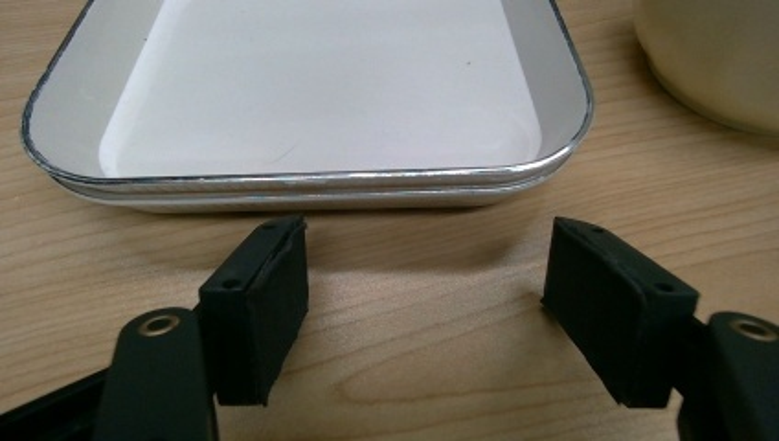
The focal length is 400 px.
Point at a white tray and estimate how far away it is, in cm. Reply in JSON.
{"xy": [236, 105], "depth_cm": 13.6}
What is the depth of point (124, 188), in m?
0.093
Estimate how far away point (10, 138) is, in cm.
13.2
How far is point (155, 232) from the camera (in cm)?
11.4
